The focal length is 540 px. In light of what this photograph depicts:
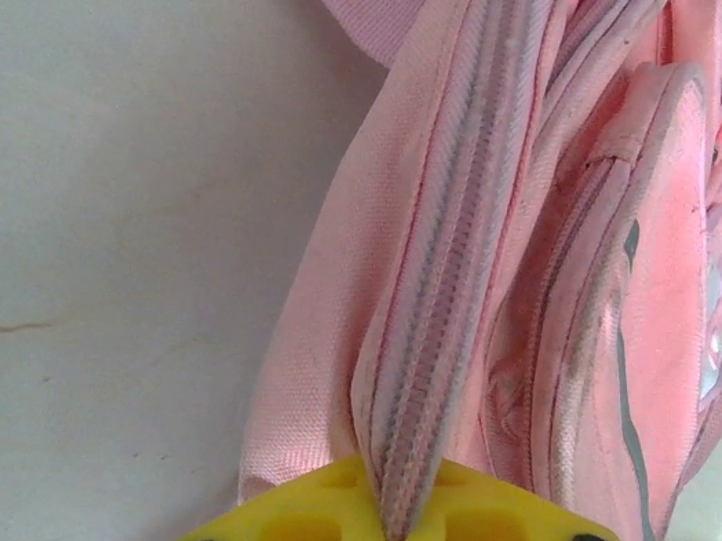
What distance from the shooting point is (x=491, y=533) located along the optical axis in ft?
0.227

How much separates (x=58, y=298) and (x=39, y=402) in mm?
26

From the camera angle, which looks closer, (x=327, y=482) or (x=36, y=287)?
(x=327, y=482)

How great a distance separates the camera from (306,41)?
0.162 m

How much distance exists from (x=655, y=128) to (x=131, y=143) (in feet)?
0.426

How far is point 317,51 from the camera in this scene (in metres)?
0.165

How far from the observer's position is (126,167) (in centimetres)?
13.5

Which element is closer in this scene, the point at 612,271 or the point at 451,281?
the point at 451,281

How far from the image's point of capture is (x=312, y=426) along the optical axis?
0.322 feet

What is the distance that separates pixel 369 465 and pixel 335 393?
2.1cm

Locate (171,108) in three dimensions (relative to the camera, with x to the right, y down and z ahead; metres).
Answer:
(-0.048, -0.041, 0.140)

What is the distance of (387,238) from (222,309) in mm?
80

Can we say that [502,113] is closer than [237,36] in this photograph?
Yes

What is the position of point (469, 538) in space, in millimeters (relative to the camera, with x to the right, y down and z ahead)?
(14, 35, 69)

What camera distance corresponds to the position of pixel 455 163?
0.078 metres

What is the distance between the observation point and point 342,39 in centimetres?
17.0

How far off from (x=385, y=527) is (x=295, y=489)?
0.016 metres

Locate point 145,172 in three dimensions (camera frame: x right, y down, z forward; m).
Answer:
(-0.054, -0.024, 0.138)

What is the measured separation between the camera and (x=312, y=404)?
3.88 inches

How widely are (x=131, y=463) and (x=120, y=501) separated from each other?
0.036 ft

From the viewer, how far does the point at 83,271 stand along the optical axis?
133 mm
